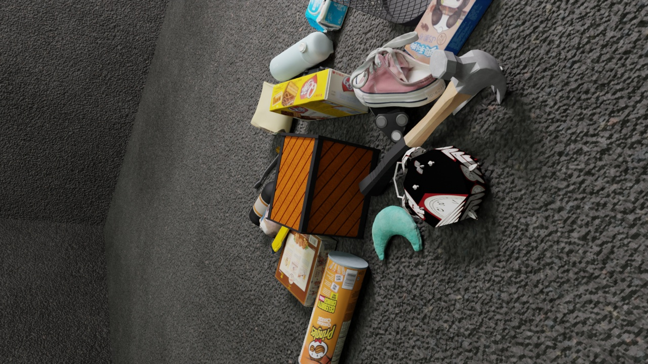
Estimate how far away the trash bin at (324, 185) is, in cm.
88.7
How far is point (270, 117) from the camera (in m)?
1.125
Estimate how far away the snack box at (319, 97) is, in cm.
97.4
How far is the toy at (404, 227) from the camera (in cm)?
78.4
